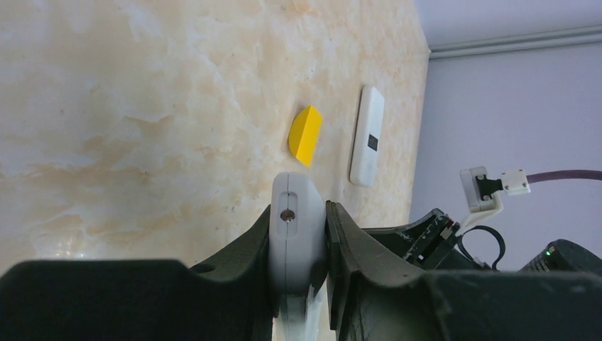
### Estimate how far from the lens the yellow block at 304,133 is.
~10.9 in

